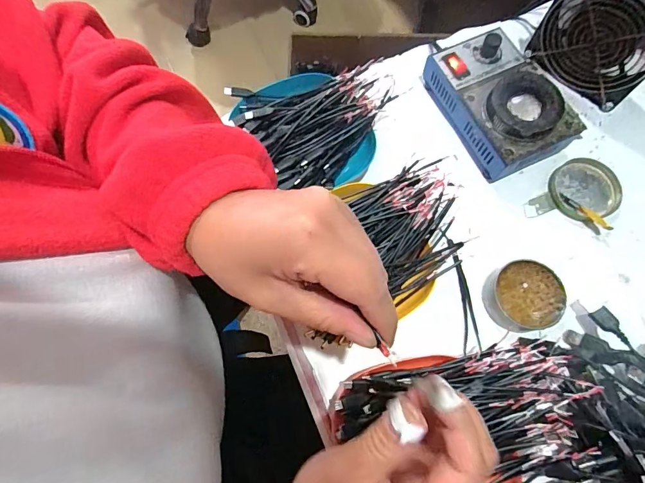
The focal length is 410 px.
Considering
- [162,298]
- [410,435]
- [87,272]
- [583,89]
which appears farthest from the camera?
[583,89]

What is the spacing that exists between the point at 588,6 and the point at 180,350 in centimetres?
47.5

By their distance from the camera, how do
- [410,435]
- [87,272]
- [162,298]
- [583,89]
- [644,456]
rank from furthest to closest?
1. [583,89]
2. [644,456]
3. [162,298]
4. [87,272]
5. [410,435]

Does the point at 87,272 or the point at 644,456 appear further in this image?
the point at 644,456

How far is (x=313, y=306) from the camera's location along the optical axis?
0.208m

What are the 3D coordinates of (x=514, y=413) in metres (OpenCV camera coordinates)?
(0.149, 0.134, 0.317)

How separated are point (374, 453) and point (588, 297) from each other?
0.300 meters

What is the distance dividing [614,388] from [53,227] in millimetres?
419

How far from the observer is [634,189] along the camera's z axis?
42.4 centimetres

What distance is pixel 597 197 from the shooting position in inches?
16.31

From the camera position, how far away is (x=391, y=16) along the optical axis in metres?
1.110

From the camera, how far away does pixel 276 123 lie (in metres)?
0.411

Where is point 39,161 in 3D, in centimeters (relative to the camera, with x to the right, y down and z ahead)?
(-15.3, -4.3, 22.2)

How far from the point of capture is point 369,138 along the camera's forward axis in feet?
1.386

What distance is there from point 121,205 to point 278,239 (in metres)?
0.091

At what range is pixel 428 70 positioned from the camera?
44.3 centimetres

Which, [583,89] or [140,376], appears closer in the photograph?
[140,376]

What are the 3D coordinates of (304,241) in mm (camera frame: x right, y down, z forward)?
(-8, 0, 179)

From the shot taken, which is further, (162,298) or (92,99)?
(162,298)

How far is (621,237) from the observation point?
0.405 meters

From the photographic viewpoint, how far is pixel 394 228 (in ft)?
1.209

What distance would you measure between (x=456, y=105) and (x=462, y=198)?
0.111 meters
